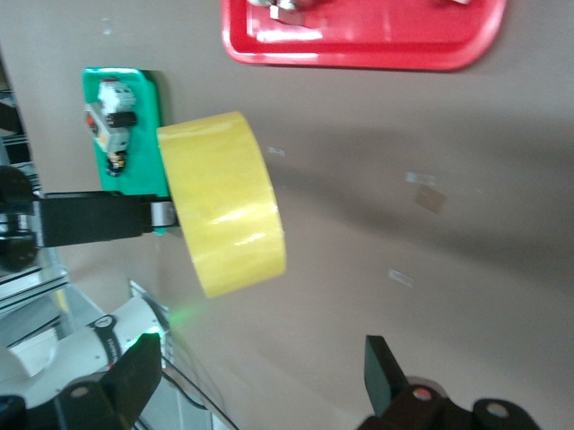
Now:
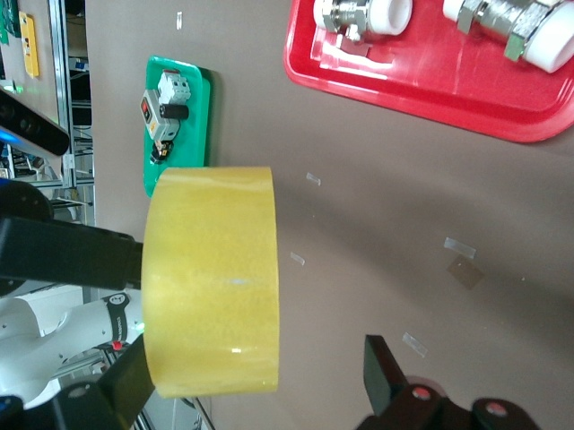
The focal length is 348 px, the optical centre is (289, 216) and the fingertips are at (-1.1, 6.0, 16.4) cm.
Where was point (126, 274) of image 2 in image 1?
[140, 225]
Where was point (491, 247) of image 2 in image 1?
[447, 171]
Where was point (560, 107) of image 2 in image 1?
[477, 31]
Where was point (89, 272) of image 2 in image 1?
[113, 228]
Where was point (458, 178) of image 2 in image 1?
[405, 116]
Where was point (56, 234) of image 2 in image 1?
[75, 202]
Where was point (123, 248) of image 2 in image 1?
[132, 202]
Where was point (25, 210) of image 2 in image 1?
[22, 190]
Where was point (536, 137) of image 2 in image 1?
[463, 62]
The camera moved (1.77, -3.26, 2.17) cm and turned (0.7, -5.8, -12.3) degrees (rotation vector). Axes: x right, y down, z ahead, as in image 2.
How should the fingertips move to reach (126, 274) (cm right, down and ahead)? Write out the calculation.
Match in image 1: (140, 225)
Lens distortion: small
Corrected for the turn = (140, 225) rotated by (-0.7, 5.8, 12.3) degrees = (181, 202)
Disparity in y = 202 − 274 = -72 px
Pixels from centre = 202 − 216 = -14 px
Depth = (focal length × move down − pixels from centre × move ahead) / disparity = (348 × (-3.26) − (-14) × 2.17) / (-72) = (-1134.48 − (-30.38)) / (-72) = -1104.1 / (-72) = 15.3 cm
Right of the camera = (x − centre x) × depth / focal length = (126 − 289) × 15.3 / 348 = -7.2 cm
Down from the camera = (y − centre y) × depth / focal length = (274 − 216) × 15.3 / 348 = 2.6 cm
Offset = (right, down, depth) − fingertips = (-7.2, 2.6, 15.3) − (-1.1, 6.0, 16.4) = (-6.1, -3.4, -1.1) cm
Between the fingers? no
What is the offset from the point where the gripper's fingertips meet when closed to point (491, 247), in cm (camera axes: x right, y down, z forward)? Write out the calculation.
Match in image 1: (447, 171)
Lens distortion: small
Corrected for the turn = (447, 171) rotated by (-0.7, 5.8, 12.3) degrees = (497, 213)
Disparity in y = 213 − 247 = -34 px
Pixels from centre = 213 − 216 = -3 px
Depth = (focal length × move down − pixels from centre × move ahead) / disparity = (348 × (-3.26) − (-3) × 2.17) / (-34) = (-1134.48 − (-6.51)) / (-34) = -1127.97 / (-34) = 33.2 cm
Right of the camera ≈ 19.5 cm
Down from the camera ≈ 3.0 cm
Offset = (right, down, depth) − fingertips = (19.5, 3.0, 33.2) − (-1.1, 6.0, 16.4) = (20.6, -3.0, 16.8) cm
Between the fingers? no
